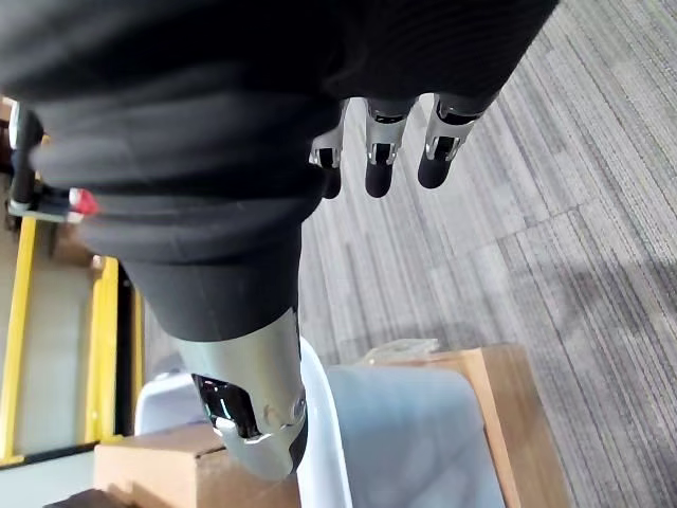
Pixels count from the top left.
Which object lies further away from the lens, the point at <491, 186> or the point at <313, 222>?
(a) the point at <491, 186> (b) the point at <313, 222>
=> b
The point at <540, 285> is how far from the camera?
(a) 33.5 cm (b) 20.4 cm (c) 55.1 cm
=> c
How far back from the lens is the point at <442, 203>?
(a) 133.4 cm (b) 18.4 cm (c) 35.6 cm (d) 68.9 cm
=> d
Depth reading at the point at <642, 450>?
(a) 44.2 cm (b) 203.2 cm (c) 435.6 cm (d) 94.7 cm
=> a
